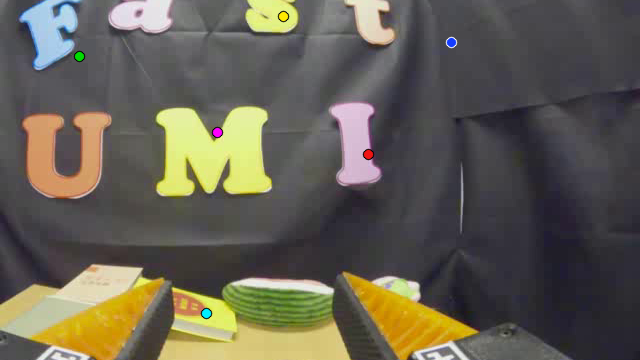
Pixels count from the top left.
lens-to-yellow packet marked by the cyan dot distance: 689 millimetres
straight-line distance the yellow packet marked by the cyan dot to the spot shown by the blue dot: 1397 millimetres
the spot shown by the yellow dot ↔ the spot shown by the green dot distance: 772 millimetres
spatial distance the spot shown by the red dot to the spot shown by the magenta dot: 497 millimetres
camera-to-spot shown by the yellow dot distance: 1036 millimetres
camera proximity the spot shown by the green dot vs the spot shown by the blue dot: the spot shown by the green dot
